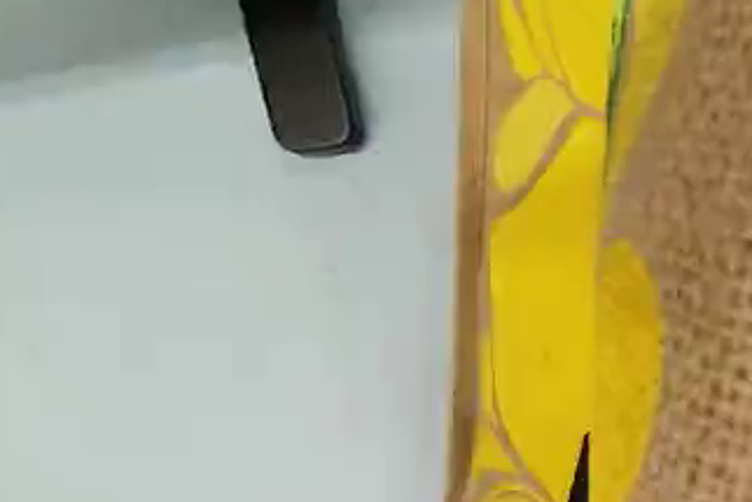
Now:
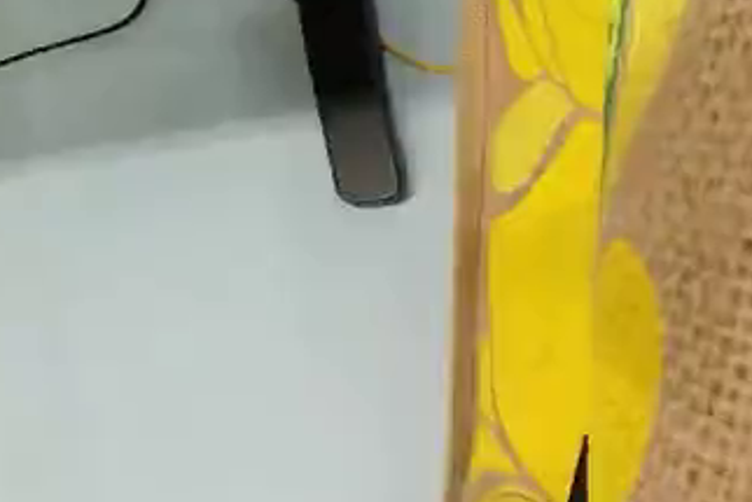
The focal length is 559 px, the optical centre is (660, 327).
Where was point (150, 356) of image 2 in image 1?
[68, 340]
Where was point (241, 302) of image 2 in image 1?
[170, 275]
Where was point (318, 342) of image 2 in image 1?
[264, 323]
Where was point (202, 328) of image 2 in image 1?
[125, 306]
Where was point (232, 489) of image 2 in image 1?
[171, 497]
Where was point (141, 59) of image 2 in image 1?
out of view
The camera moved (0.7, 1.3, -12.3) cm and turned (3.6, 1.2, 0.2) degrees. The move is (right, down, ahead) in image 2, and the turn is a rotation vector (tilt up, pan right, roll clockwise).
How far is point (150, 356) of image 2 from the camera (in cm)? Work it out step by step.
Match in image 1: (68, 340)
Lens distortion: too large to triangulate
Estimated depth: about 61.9 cm
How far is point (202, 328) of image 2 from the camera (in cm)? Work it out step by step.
Match in image 1: (125, 306)
Lens distortion: too large to triangulate
Estimated depth: about 62.3 cm
